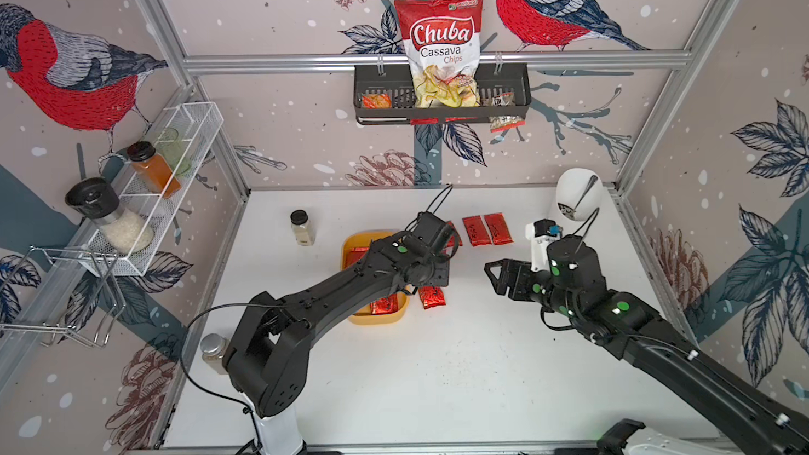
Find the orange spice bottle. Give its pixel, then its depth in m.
(155, 173), 0.731 m
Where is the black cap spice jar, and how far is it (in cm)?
(303, 230), 104.2 cm
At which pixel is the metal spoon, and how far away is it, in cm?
(569, 212), 110.0 cm
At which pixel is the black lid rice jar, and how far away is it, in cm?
(130, 234), 66.2 cm
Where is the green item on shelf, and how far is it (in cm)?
(172, 149), 76.8 cm
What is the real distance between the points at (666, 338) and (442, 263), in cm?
39.4
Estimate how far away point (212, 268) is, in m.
1.105
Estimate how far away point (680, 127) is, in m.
1.015
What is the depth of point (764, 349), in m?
0.781
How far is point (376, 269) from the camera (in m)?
0.586
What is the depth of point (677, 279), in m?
1.028
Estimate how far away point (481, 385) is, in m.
0.851
